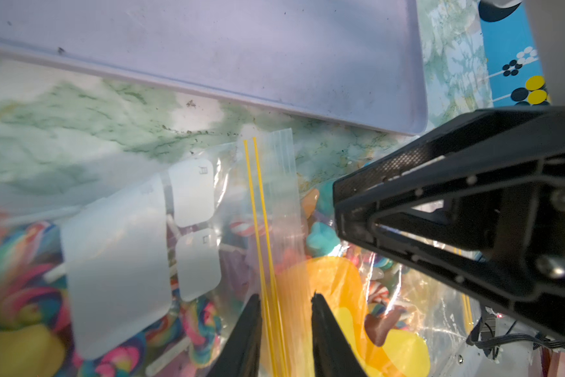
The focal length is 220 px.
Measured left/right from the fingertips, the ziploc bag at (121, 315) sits 0.059 m left.
